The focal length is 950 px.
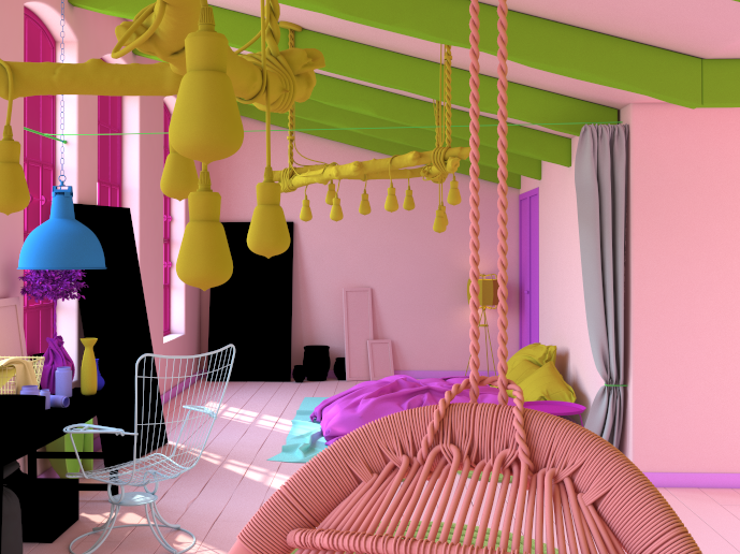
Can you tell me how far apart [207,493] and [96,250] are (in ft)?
7.51

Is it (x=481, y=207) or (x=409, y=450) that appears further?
(x=481, y=207)

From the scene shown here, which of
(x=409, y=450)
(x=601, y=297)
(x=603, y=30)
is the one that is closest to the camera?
(x=409, y=450)

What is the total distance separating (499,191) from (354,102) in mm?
8556

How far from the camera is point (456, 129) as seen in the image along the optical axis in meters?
9.66

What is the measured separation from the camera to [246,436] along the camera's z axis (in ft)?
30.3

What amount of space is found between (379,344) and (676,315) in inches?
251

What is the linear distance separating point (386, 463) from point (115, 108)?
9233 mm

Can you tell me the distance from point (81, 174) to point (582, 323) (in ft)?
15.8

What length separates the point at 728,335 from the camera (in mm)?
7354

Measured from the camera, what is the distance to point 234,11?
766 centimetres

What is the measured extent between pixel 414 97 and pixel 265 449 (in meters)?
3.77

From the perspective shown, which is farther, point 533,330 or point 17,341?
point 533,330

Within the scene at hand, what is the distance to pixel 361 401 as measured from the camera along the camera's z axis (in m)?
9.11

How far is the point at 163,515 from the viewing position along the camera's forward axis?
6.49m

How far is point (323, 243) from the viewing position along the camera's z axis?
13.4m

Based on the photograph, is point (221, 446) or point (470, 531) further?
point (221, 446)

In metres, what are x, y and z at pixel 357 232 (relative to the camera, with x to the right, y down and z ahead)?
(-0.18, -0.63, 13.40)

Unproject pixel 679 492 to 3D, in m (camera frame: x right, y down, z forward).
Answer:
(2.30, 1.60, 7.24)

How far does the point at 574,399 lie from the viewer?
29.2ft

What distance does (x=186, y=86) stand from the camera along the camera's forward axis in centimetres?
125

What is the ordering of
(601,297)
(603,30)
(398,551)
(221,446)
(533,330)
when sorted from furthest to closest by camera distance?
(533,330), (221,446), (601,297), (603,30), (398,551)

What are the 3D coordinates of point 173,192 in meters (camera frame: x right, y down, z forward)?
(-0.51, -0.22, 2.43)
